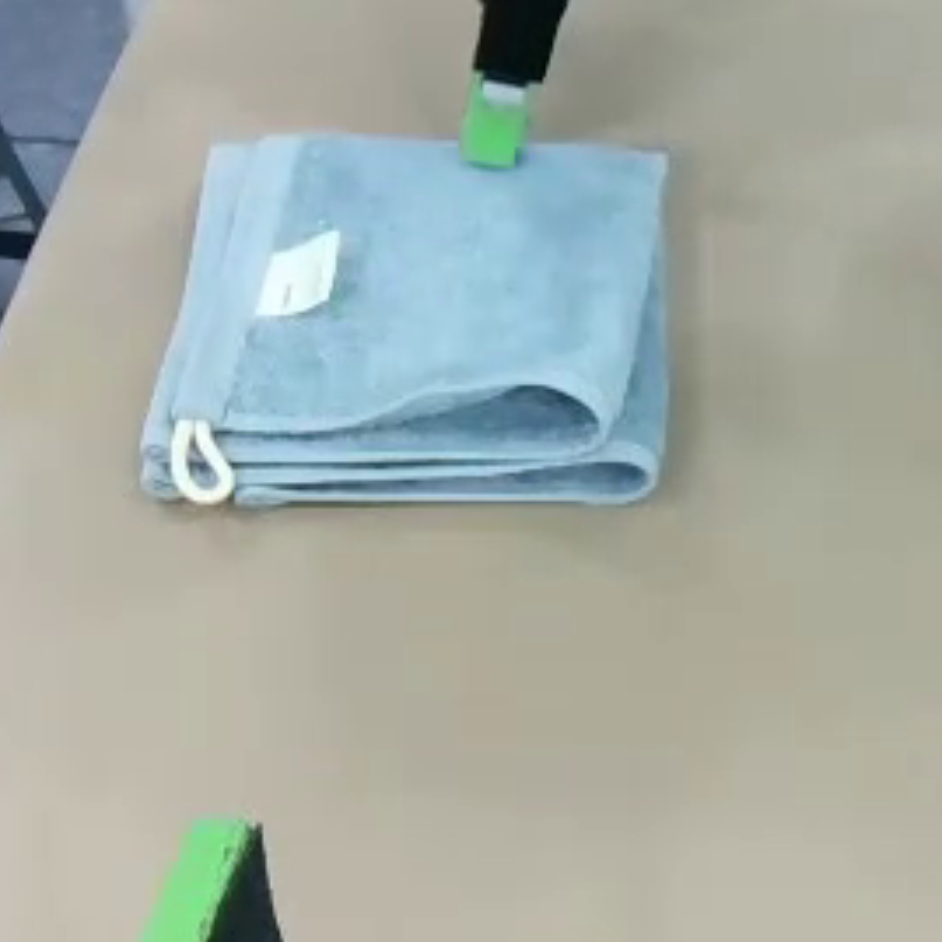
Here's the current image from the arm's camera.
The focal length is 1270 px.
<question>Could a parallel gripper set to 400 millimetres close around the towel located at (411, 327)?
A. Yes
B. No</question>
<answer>A</answer>
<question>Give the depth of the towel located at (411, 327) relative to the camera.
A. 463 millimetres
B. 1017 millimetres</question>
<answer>A</answer>
